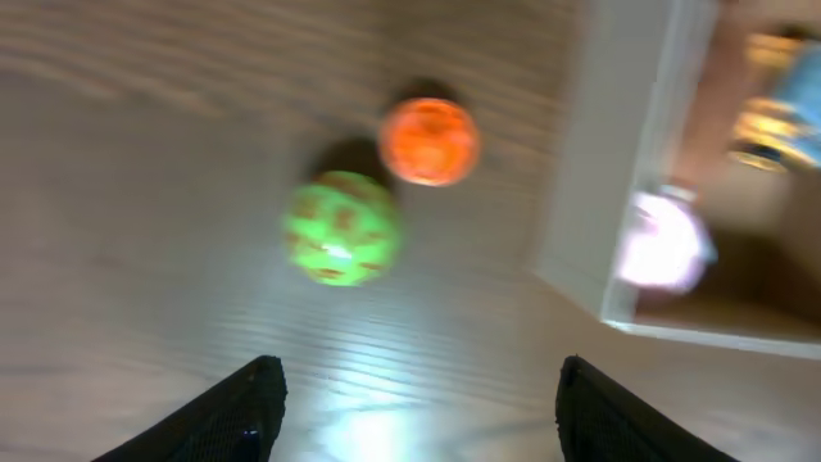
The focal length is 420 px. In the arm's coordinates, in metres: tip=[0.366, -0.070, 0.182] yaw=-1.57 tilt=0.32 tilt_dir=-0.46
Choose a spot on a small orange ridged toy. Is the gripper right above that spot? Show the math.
Small orange ridged toy: pixel (429, 148)
Where the gripper would land: (375, 252)
Gap right in the picture ≈ 0.034 m
Gap up in the picture ≈ 0.057 m
Picture right, in the arm's axes = (cos(yaw), sin(yaw)) = (cos(-1.57), sin(-1.57)) = (0.001, -1.000)
Picture up, in the arm's axes = (-sin(yaw), cos(yaw)) = (1.000, 0.001)
Move = gap right × picture right + gap up × picture up = 0.034 × (0.001, -1.000) + 0.057 × (1.000, 0.001) = (0.057, -0.034) m
New position = tip + move = (0.366, -0.070) + (0.057, -0.034) = (0.423, -0.104) m
Length of the move = √(0.057² + (-0.034)²) = 0.066 m
Lined up (within 0.02 m)? 0.066 ≥ 0.02, so no
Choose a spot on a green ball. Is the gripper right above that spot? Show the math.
Green ball: pixel (343, 216)
Where the gripper would land: (375, 252)
Gap right in the picture ≈ -0.017 m
Gap up in the picture ≈ 0.020 m
Picture right, in the arm's axes = (cos(yaw), sin(yaw)) = (cos(-1.57), sin(-1.57)) = (0.001, -1.000)
Picture up, in the arm's axes = (-sin(yaw), cos(yaw)) = (1.000, 0.001)
Move = gap right × picture right + gap up × picture up = -0.017 × (0.001, -1.000) + 0.020 × (1.000, 0.001) = (0.020, 0.017) m
New position = tip + move = (0.366, -0.070) + (0.020, 0.017) = (0.386, -0.053) m
Length of the move = √(0.020² + 0.017²) = 0.026 m
Lined up (within 0.02 m)? 0.026 ≥ 0.02, so no
